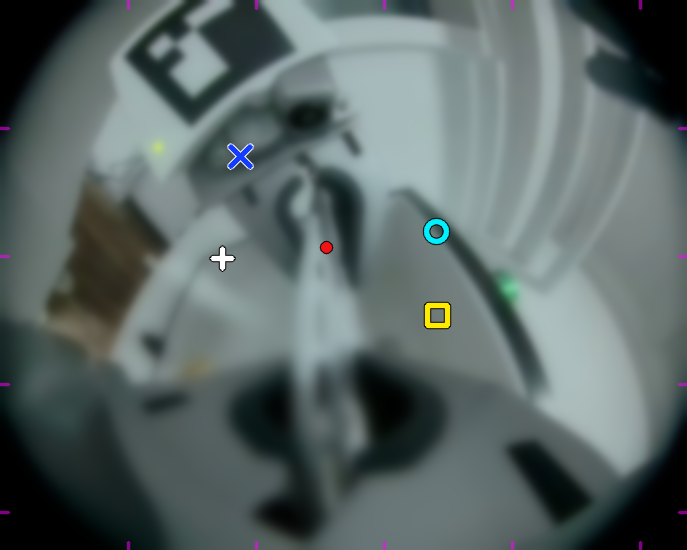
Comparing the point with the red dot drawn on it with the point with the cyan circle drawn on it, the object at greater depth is the point with the cyan circle drawn on it.
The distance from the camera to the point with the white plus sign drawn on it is 0.294 meters.
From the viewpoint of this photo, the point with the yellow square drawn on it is 0.198 meters away.
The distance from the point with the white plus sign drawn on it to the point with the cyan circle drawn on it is 0.382 meters.
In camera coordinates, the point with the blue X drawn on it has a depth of 0.062 meters.
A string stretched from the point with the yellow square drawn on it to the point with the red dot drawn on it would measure 0.177 meters.
